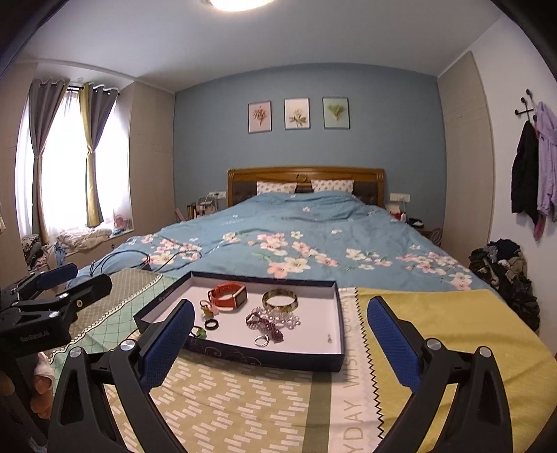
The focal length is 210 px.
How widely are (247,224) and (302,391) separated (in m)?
0.997

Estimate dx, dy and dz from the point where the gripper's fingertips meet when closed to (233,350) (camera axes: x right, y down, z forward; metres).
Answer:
(-0.056, 0.092, 0.096)

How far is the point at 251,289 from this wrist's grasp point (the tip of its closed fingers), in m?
0.286

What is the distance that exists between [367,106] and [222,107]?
1811mm

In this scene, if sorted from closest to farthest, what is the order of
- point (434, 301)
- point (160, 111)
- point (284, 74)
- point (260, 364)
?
point (260, 364)
point (434, 301)
point (284, 74)
point (160, 111)

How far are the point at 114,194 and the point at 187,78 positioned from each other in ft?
5.881

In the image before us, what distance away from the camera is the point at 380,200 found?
6.961ft

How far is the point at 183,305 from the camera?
0.321 ft

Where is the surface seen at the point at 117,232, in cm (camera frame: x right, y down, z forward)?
(-189.4, -10.6, 197.2)

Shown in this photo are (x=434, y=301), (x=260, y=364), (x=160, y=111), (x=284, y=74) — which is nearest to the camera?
(x=260, y=364)

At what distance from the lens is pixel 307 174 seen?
7.444ft

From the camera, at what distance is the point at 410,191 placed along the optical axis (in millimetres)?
2096

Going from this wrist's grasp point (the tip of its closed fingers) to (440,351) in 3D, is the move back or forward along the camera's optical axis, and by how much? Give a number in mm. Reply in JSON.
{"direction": "back", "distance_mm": 74}

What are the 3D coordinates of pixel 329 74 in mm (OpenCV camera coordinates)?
(593, -1994, 1927)

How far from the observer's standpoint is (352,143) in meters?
2.123

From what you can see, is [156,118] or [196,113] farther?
[196,113]

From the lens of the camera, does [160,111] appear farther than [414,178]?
Yes

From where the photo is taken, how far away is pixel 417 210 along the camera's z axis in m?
2.134

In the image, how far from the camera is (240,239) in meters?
0.880

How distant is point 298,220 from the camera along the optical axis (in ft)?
4.680

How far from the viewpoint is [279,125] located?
2256 millimetres

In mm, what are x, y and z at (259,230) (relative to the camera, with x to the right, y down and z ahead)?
(-97, -50, 1023)

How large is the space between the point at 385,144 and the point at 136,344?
2.593 m

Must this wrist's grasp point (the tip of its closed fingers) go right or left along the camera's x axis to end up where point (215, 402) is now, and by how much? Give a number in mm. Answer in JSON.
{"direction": "left", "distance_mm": 69}

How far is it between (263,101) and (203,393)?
2.760m

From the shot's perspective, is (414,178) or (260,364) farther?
(414,178)

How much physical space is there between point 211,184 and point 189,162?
0.501 metres
